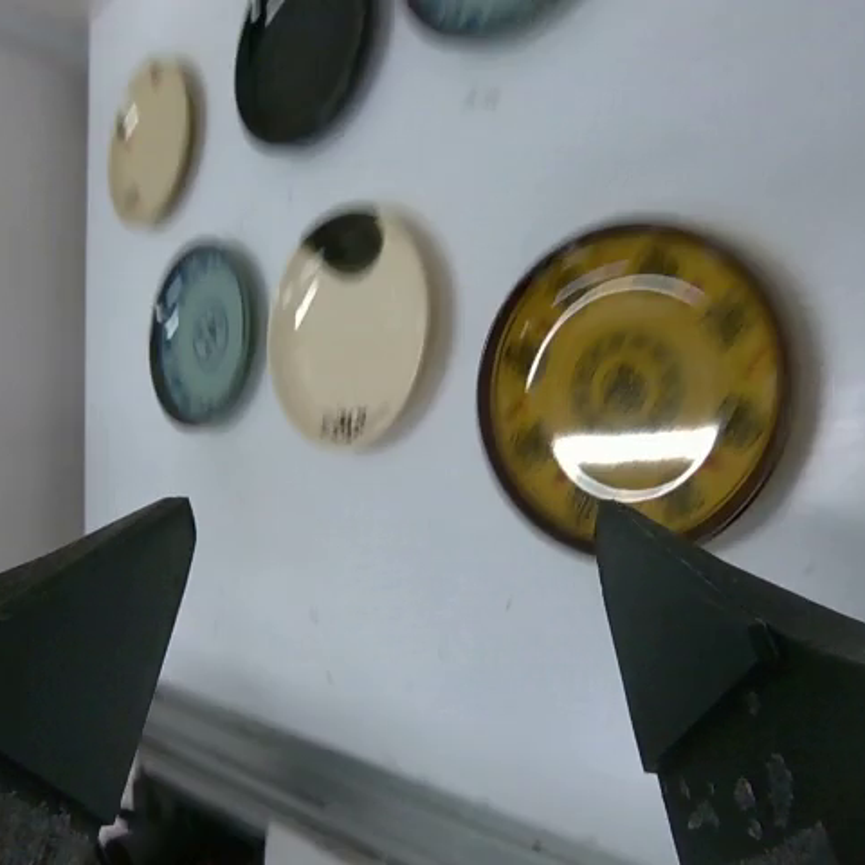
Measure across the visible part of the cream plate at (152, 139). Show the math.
Actual span ≈ 14.7 cm
Edges: (138, 224), (165, 61)
Span in pixels = √((165 − 138)² + (224 − 61)²) = 165 px
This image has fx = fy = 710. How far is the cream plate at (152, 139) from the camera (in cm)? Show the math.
Distance = focal length × actual span / span in pixels = 710 × 14.7 / 165 = 63.3 cm
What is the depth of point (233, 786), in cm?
53.9
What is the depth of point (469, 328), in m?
0.389
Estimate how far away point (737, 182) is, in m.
0.293
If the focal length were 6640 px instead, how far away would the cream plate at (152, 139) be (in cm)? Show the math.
Distance = focal length × actual span / span in pixels = 6640 × 14.7 / 165 = 591.6 cm
